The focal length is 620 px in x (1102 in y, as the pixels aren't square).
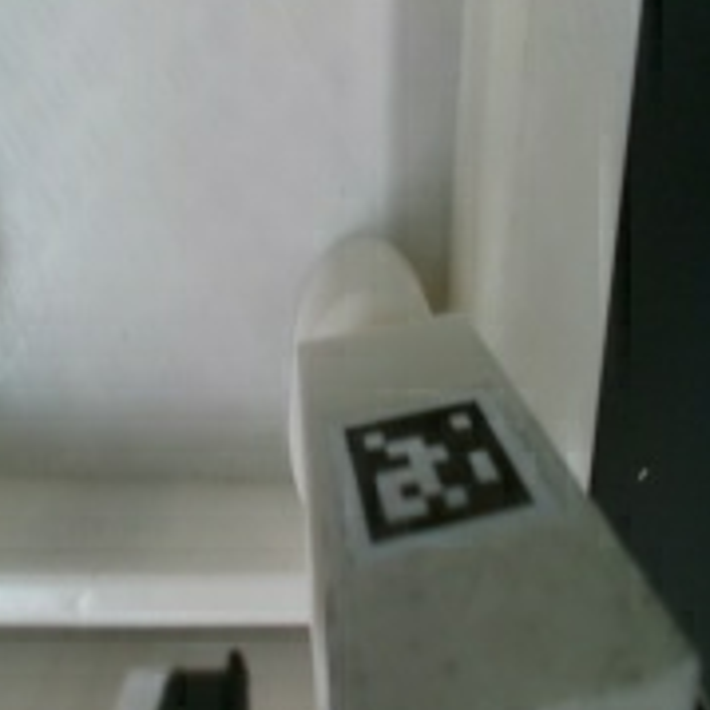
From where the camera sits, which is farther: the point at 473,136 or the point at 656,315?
the point at 656,315

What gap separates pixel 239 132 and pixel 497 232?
0.058 meters

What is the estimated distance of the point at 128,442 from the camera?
0.495 ft

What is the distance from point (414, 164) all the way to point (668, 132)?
61mm

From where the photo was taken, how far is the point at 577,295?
12.2 cm

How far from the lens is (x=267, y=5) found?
13.5 cm

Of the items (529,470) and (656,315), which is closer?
(529,470)

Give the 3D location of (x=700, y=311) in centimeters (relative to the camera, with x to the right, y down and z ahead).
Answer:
(8.7, -0.6, 15.5)

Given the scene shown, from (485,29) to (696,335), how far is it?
0.079 meters

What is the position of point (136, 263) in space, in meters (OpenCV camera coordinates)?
(-0.049, -0.011, 0.143)

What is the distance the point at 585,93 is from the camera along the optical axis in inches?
4.54

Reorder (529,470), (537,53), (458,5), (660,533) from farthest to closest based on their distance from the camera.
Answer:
(660,533) → (458,5) → (537,53) → (529,470)

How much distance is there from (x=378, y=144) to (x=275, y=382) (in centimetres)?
4.0

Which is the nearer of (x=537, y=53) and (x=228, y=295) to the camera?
(x=537, y=53)

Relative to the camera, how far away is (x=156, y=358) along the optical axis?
147 millimetres

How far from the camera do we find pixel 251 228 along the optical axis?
0.470 feet

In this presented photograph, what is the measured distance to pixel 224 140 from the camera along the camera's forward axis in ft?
0.457

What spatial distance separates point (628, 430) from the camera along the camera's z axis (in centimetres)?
16.0

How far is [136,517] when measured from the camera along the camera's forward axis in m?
0.143

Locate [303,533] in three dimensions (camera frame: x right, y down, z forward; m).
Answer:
(-0.011, 0.022, 0.140)

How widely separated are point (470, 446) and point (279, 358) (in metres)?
0.074

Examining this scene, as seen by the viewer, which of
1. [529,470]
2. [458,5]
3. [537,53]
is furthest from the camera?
[458,5]
